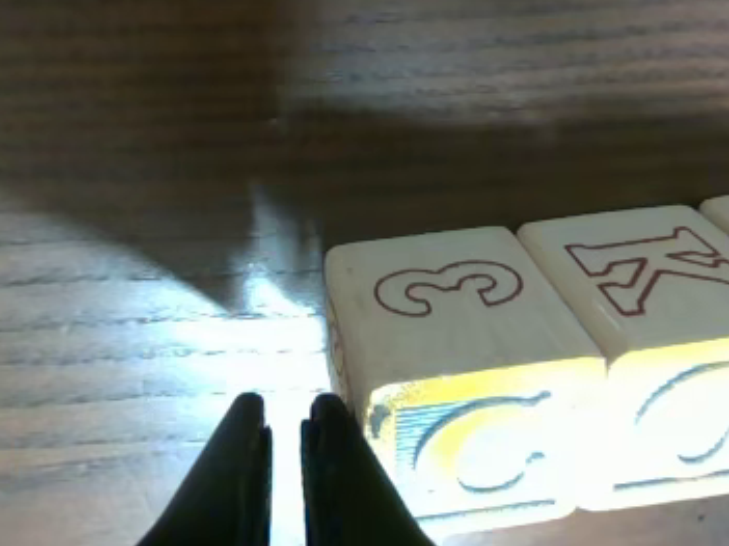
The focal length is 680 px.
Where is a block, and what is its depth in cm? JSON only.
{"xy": [717, 341], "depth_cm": 7.8}
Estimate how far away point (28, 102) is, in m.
0.087
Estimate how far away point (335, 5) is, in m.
0.085
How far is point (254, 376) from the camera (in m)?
0.113
